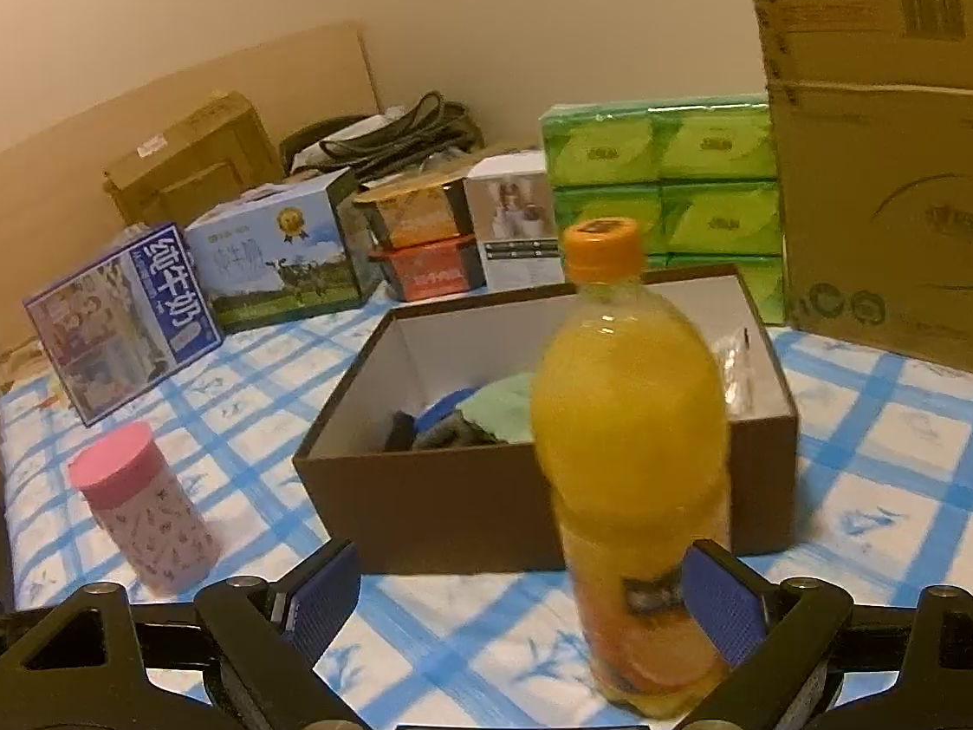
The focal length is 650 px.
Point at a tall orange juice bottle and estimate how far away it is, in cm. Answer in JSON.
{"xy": [632, 434], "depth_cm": 25.2}
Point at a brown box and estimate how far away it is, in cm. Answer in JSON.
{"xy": [217, 153], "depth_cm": 140.6}
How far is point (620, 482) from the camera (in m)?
0.262
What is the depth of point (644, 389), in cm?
24.9
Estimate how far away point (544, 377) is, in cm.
27.2
